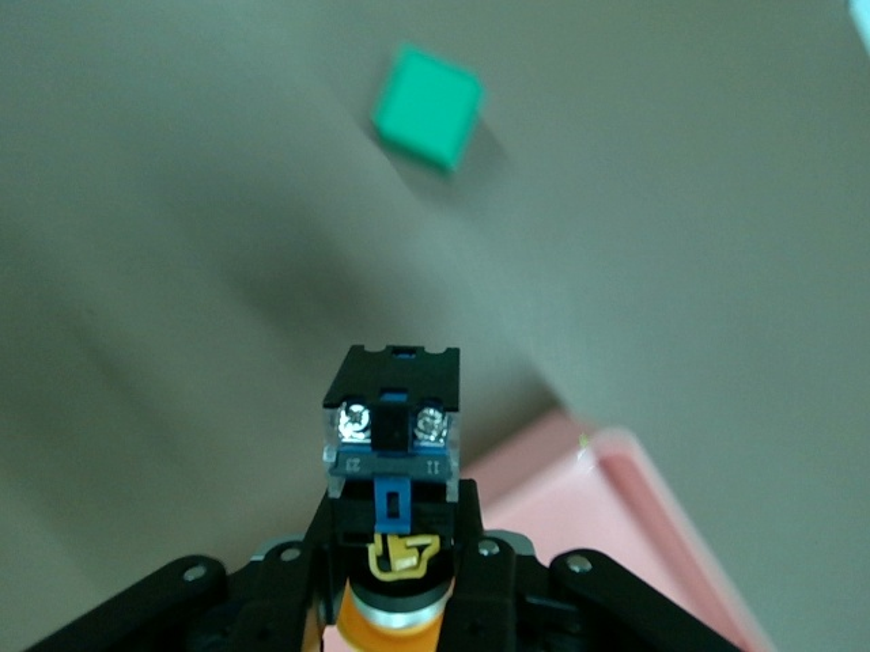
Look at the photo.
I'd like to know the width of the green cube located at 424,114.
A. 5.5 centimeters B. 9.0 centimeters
A

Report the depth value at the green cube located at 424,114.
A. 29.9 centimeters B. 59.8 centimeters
A

